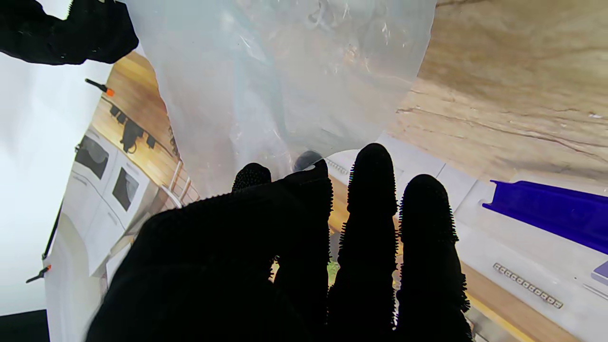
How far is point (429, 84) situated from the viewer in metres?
0.198

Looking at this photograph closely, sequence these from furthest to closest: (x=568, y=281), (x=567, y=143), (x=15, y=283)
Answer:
1. (x=15, y=283)
2. (x=568, y=281)
3. (x=567, y=143)

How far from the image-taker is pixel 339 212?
1.653ft

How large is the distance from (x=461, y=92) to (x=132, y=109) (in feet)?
3.386

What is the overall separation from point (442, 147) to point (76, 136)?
132.1 centimetres

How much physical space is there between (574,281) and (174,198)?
0.871m

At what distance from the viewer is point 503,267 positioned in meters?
0.353

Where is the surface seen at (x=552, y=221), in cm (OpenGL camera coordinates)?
(17.5, -2.8, -17.5)

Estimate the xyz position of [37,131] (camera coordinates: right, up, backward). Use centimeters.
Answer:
(-122.2, 22.9, -120.2)

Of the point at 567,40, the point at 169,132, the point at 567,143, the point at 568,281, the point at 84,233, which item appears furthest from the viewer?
the point at 84,233

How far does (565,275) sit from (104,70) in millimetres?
1371

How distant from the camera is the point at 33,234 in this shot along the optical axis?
1.324 m

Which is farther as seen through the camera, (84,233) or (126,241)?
(84,233)

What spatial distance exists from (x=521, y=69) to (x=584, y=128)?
0.170 ft

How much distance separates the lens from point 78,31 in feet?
0.604

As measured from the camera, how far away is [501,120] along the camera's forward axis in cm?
18.3

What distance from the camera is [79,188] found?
1052 millimetres

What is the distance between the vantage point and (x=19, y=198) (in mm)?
1306

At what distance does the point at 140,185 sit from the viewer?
88.0 centimetres

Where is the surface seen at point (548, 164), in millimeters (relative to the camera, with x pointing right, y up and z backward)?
(196, 12, -199)

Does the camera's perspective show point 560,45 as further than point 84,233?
No

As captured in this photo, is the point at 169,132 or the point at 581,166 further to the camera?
the point at 169,132

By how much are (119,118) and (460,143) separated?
107.6cm
